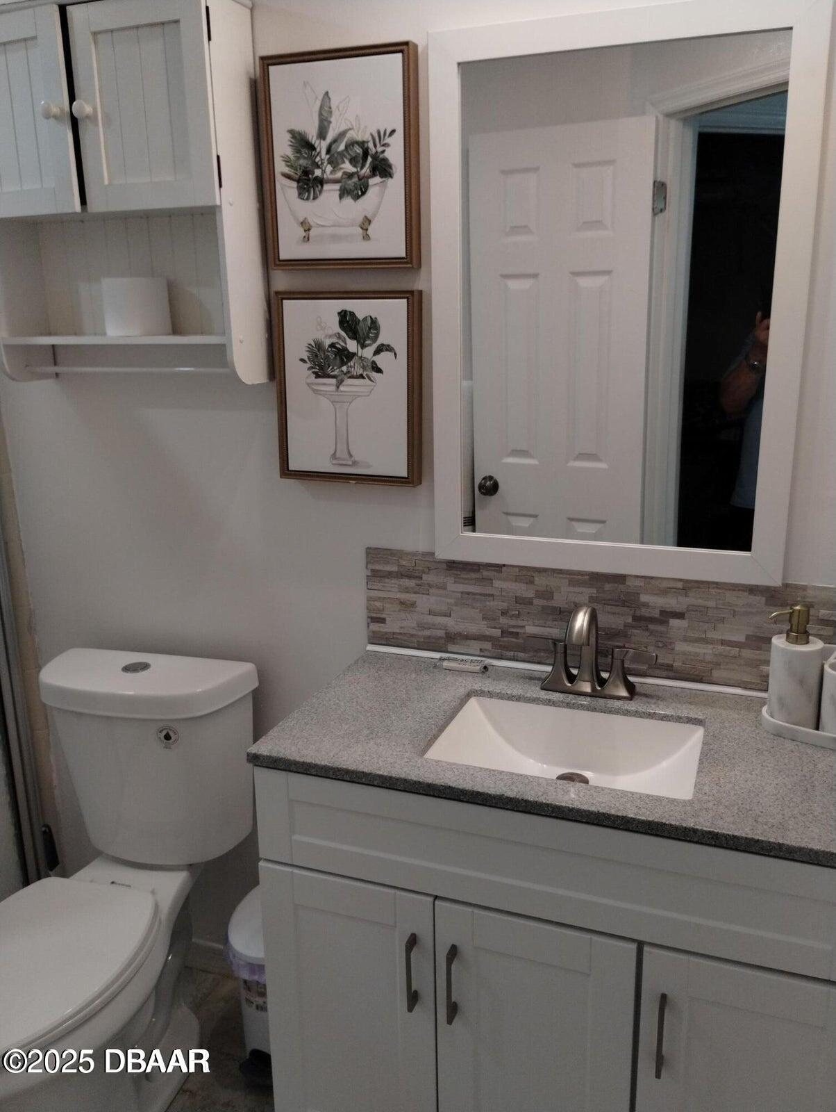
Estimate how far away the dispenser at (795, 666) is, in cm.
143.8
